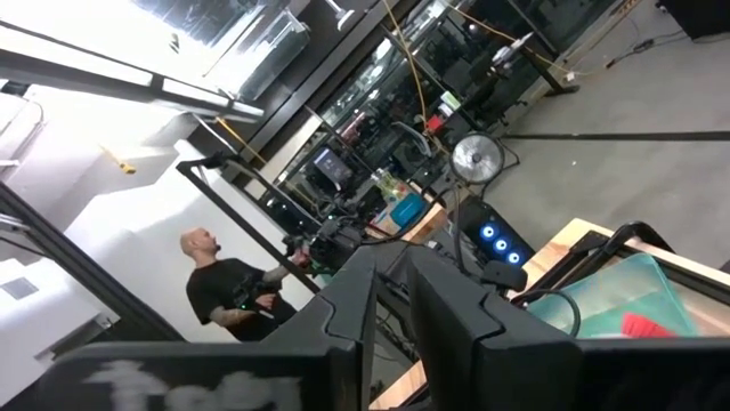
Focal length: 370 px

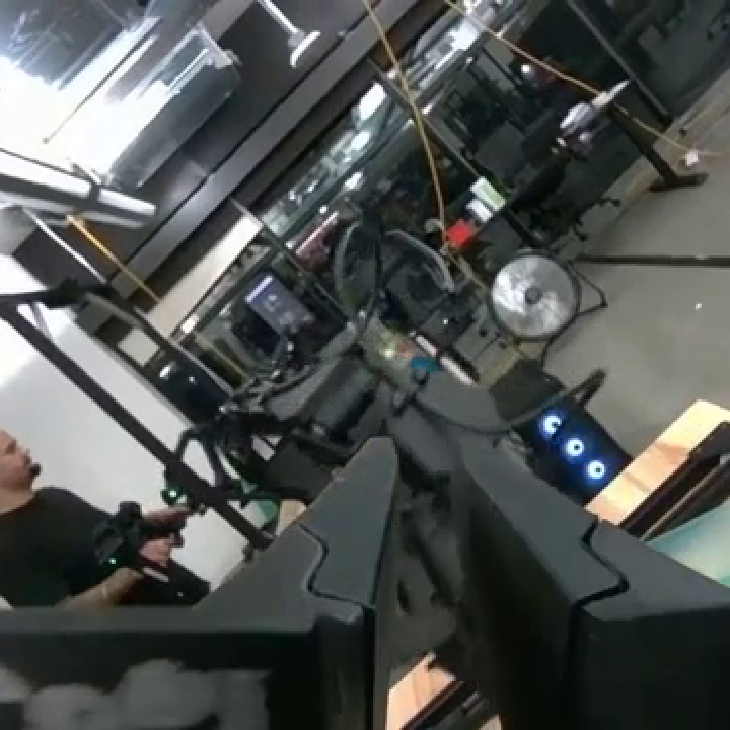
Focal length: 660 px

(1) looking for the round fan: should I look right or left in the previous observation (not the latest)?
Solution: Right
